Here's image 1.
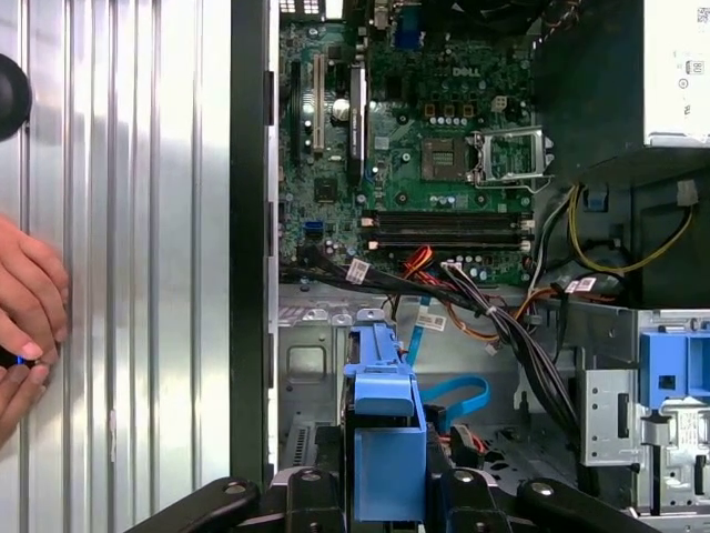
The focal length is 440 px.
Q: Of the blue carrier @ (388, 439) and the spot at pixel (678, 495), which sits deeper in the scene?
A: The spot at pixel (678, 495).
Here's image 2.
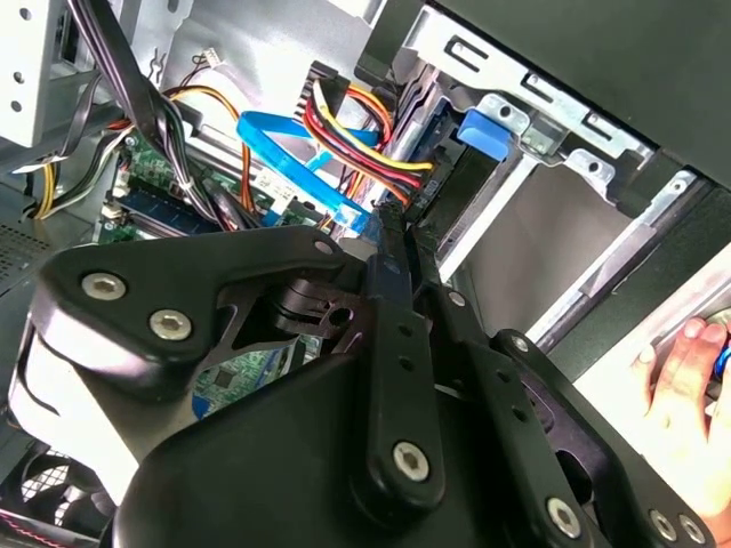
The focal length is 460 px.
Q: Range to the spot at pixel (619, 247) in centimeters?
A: I'd estimate 15.3 centimeters.
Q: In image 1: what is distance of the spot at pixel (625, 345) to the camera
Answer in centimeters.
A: Its depth is about 28.8 centimeters.
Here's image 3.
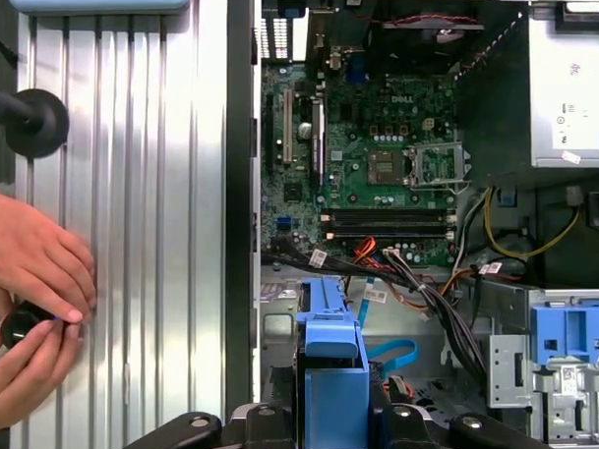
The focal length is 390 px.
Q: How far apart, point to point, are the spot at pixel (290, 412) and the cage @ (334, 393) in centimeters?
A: approx 1.7 centimeters
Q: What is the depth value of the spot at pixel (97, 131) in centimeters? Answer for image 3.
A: 48.2 centimeters.
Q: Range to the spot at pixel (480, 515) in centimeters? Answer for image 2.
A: About 6.9 centimeters.
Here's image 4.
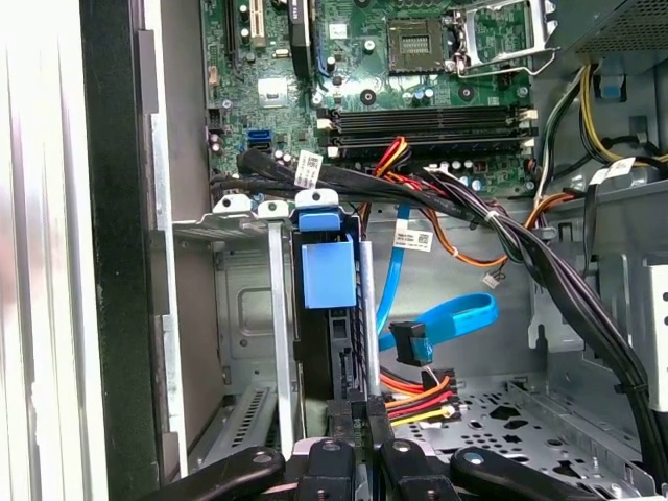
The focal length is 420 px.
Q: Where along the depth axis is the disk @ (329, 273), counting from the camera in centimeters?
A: Somewhere near 16.8 centimeters.
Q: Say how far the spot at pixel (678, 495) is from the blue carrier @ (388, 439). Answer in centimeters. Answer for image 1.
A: My estimate is 26.7 centimeters.
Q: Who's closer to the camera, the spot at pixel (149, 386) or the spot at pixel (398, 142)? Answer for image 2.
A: The spot at pixel (149, 386), I think.
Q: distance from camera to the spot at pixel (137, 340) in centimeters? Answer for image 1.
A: I'd estimate 41.4 centimeters.
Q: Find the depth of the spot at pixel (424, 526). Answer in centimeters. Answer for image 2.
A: Roughly 6.3 centimeters.
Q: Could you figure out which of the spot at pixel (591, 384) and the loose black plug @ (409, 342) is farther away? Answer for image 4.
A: My answer is the spot at pixel (591, 384).
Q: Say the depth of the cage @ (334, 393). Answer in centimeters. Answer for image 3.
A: Its depth is about 12.9 centimeters.
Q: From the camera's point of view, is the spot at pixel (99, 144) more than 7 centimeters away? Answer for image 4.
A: Yes.
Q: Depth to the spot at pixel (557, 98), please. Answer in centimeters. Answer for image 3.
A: Roughly 33.8 centimeters from the viewpoint.
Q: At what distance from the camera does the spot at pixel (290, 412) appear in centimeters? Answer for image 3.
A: 12.1 centimeters.
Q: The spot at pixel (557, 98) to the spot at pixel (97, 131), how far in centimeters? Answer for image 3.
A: Around 49.6 centimeters, point to point.
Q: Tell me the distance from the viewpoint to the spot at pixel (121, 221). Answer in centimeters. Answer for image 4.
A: The spot at pixel (121, 221) sits about 14.9 centimeters away.
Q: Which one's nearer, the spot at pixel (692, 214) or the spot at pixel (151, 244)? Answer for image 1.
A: It's the spot at pixel (692, 214).
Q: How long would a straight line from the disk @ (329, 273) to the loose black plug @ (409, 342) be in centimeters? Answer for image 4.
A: Looks like 7.0 centimeters.
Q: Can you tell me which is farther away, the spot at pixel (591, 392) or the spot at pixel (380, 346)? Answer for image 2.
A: The spot at pixel (591, 392) is the farther one.
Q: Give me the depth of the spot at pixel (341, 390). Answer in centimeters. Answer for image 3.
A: Around 12.9 centimeters.
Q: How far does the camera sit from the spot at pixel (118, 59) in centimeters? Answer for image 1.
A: That's 41.4 centimeters.
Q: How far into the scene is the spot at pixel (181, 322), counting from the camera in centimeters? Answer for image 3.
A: Roughly 47.3 centimeters from the viewpoint.
